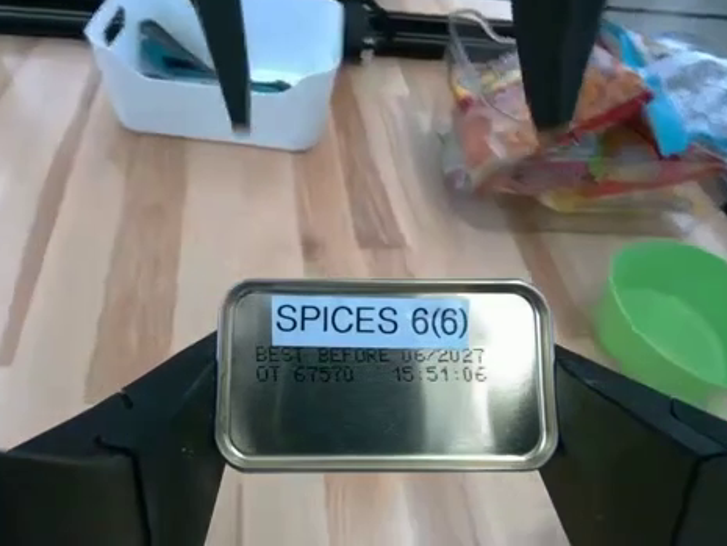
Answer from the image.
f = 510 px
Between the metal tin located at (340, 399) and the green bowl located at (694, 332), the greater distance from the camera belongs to the green bowl.
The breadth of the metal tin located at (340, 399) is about 3 centimetres.
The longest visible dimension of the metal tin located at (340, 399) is 6 centimetres.
